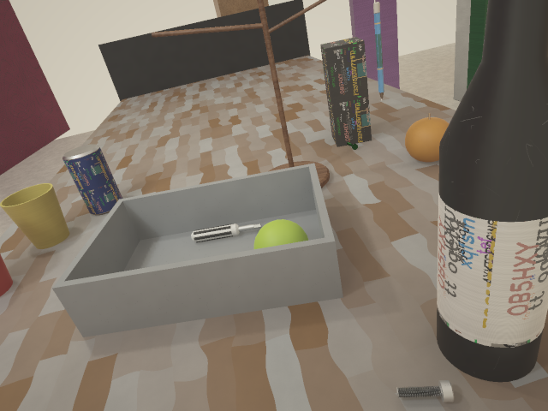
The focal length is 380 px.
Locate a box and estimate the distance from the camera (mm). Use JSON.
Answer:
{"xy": [347, 91], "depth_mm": 725}

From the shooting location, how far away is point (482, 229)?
23.6 cm

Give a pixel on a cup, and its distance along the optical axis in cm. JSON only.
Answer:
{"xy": [38, 215], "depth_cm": 60.9}

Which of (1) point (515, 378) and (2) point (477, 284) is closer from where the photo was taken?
(2) point (477, 284)

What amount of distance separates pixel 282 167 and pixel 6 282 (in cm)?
47.4

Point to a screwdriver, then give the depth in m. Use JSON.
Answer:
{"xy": [221, 232], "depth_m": 0.543}

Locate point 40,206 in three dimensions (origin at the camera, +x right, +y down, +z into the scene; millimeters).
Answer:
(-377, 2, 608)

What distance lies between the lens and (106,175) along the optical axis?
70.0 cm

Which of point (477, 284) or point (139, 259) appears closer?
point (477, 284)

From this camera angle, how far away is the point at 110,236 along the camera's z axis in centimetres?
51.3

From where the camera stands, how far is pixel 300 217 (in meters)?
0.560

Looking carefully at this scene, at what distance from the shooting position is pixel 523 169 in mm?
207

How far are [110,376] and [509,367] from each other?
35.6 cm

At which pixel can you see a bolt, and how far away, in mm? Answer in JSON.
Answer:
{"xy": [429, 391], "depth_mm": 288}

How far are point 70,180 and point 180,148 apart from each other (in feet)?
0.916

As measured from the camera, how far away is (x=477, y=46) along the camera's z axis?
1.390 m

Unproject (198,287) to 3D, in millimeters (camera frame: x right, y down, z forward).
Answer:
(-80, 86, 397)

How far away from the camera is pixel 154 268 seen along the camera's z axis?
391mm

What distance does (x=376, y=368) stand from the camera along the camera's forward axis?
1.067 ft

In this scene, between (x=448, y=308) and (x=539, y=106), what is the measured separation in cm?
16.1

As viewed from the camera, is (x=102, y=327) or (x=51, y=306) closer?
(x=102, y=327)
